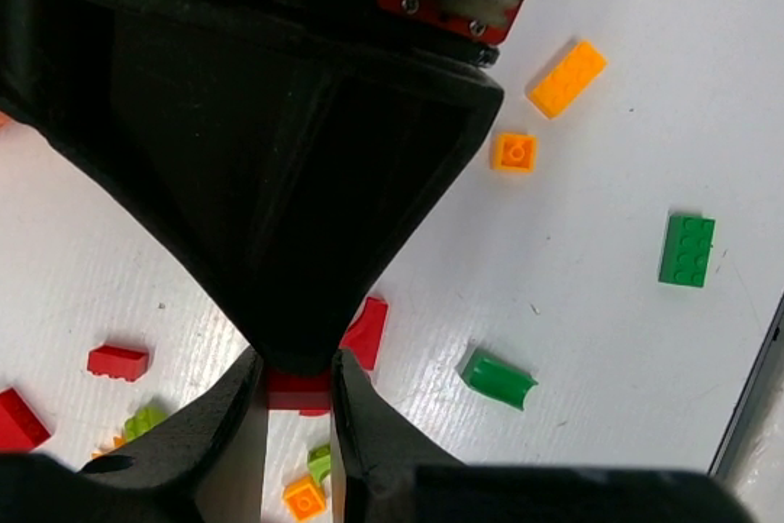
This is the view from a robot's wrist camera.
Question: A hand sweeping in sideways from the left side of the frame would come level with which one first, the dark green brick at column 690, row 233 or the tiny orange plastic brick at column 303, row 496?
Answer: The tiny orange plastic brick.

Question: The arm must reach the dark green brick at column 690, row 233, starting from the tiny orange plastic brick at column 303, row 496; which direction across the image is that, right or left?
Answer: Right.

